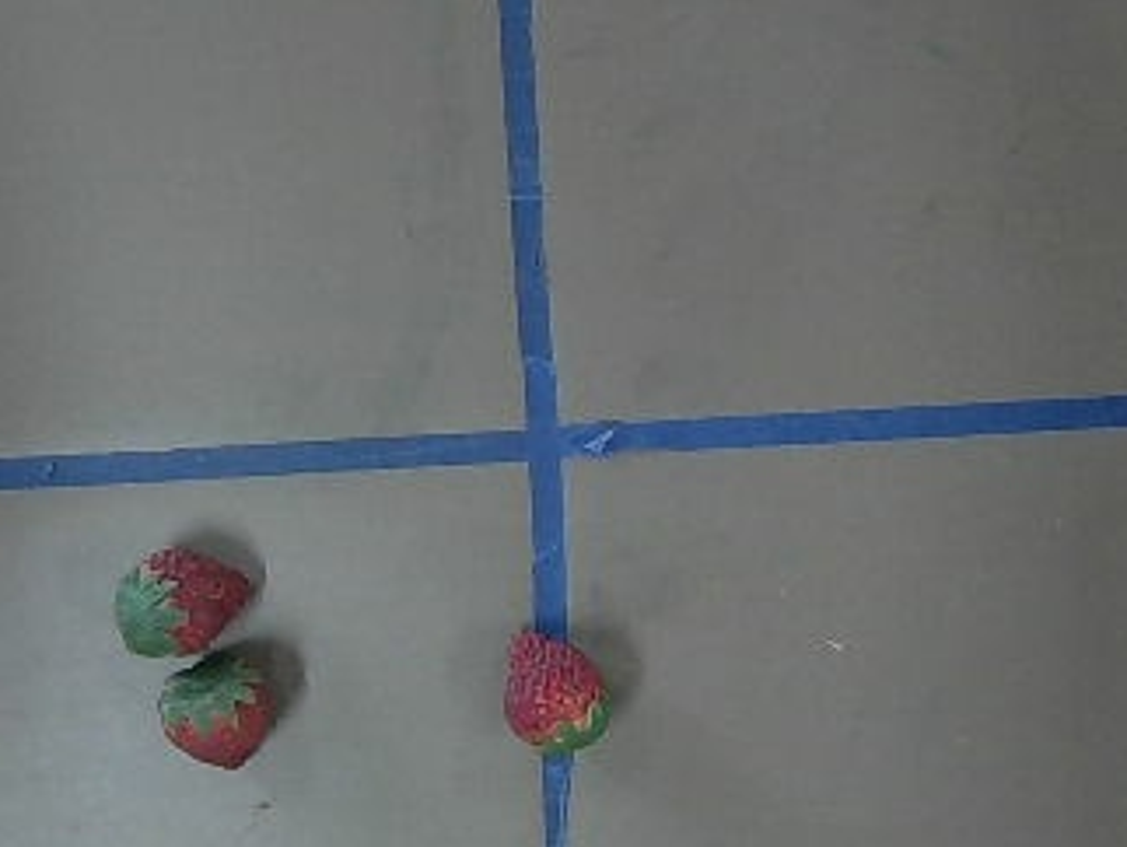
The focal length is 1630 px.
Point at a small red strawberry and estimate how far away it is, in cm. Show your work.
Position in the image: (554, 694)
Edges: (556, 642), (556, 750)
Size in the image = 750 - 642 = 108 px
True size ≈ 3.2 cm
Distance from the camera = focal length × true size / size in the image = 1630 × 3.2 / 108 = 48.3 cm
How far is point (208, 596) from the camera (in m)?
0.485
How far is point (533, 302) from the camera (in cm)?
50.3
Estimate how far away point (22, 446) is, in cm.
50.4
